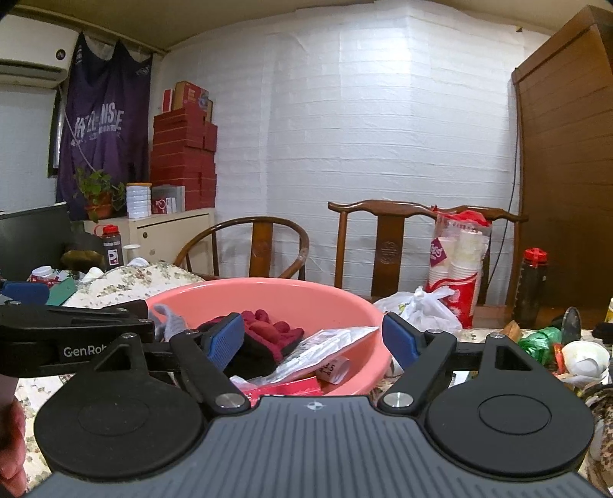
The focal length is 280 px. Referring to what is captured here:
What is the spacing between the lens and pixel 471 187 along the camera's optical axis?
129.4 cm

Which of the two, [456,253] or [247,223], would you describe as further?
[247,223]

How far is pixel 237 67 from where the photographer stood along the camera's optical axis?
145.2cm

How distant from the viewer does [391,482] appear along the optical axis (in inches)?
1.32

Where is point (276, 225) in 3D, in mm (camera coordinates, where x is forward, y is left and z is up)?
(1527, 216, 120)

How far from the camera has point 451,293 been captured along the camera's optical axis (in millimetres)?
528

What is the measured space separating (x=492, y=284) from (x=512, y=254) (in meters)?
0.198

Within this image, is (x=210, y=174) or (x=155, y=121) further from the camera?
(x=210, y=174)

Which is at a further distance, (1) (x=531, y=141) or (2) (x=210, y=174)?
(2) (x=210, y=174)

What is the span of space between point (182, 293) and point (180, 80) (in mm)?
1773

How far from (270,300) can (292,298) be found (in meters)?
0.041

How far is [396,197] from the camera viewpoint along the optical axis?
1.370m

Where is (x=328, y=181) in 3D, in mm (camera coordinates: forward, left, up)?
(1446, -62, 340)

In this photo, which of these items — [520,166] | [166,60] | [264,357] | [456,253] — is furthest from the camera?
[166,60]

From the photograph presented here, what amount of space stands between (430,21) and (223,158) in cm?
145.5

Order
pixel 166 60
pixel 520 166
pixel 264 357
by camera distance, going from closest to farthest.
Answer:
pixel 264 357 → pixel 520 166 → pixel 166 60

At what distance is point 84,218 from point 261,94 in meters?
1.181

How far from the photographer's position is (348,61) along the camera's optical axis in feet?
4.170

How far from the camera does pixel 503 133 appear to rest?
1.205 metres

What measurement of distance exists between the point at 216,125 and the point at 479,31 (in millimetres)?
1694

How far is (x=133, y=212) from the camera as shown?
1100 millimetres

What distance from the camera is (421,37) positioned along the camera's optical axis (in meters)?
1.134

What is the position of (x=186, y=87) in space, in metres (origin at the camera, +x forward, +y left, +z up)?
(1.233, 0.690, 0.851)
